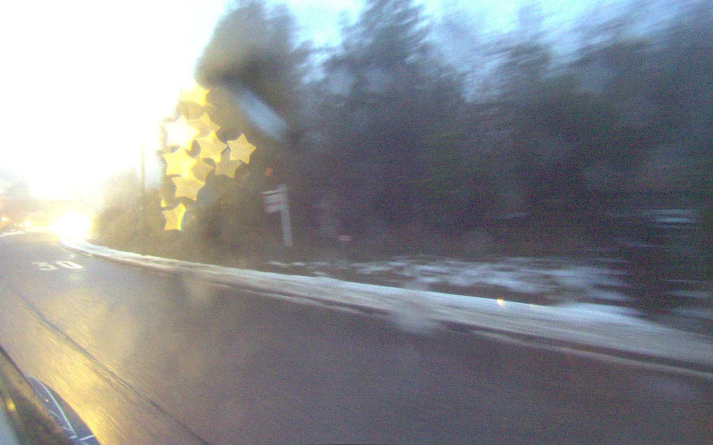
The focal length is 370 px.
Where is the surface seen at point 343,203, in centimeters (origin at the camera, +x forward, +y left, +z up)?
(1107, 22, 52)

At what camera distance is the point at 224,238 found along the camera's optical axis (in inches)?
618

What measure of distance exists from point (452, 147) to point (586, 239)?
318cm

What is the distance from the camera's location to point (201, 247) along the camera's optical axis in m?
16.2

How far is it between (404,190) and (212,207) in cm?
772

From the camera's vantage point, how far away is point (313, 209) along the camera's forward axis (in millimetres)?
12066

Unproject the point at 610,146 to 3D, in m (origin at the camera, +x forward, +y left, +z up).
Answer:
(5.63, -3.95, 1.10)

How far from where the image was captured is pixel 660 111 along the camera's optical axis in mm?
5089

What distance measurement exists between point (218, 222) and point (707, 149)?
14096mm

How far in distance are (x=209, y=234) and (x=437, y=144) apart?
37.6 ft

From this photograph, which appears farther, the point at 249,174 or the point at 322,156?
the point at 249,174

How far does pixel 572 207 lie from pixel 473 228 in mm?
2037

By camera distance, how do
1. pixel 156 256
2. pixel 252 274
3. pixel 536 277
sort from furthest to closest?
pixel 156 256, pixel 252 274, pixel 536 277

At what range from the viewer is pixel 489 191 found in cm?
820

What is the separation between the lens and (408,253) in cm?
907

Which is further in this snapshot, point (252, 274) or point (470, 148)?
point (252, 274)

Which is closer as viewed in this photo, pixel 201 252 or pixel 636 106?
pixel 636 106

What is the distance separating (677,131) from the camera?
5.49 metres

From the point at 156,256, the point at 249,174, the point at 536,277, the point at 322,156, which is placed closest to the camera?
the point at 536,277

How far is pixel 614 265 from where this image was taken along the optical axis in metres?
6.21

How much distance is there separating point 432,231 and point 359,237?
2.39m

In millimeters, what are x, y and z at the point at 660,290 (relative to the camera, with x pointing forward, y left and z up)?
(5574, -4658, -1009)

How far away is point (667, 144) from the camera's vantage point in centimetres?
532
